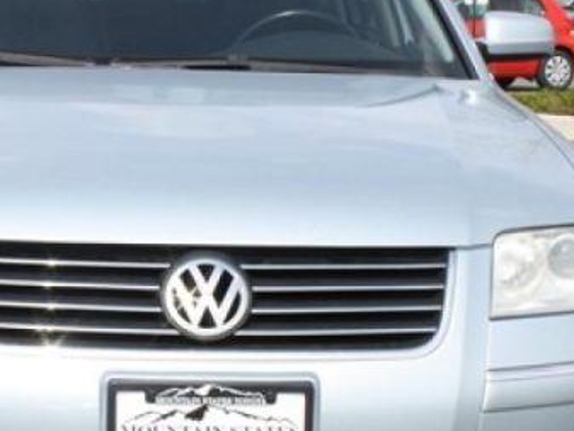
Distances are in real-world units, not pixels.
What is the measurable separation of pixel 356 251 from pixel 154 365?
18.2 inches

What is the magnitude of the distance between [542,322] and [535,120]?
3.55 feet

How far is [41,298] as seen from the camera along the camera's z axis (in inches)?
143

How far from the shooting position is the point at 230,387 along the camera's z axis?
360 cm

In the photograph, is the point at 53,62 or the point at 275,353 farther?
the point at 53,62

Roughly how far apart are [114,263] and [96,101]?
0.86m

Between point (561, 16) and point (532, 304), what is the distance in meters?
24.0

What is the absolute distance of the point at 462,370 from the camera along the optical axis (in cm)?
372

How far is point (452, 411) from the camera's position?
3701 mm

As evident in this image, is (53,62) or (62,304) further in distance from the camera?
(53,62)

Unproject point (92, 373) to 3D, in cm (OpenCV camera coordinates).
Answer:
(-37, 30, 357)

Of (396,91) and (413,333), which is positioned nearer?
(413,333)

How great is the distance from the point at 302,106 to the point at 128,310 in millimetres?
1027

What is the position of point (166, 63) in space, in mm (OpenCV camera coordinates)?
(-315, -395, 4957)

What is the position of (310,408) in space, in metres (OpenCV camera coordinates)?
(0.05, 0.36, 3.61)

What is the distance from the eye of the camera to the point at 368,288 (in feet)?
12.2

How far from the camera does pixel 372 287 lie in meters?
3.72

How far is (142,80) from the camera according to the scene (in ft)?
15.5

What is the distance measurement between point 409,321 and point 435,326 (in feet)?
0.17

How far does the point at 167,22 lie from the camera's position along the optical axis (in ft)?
17.0

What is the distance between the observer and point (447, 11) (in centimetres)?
543
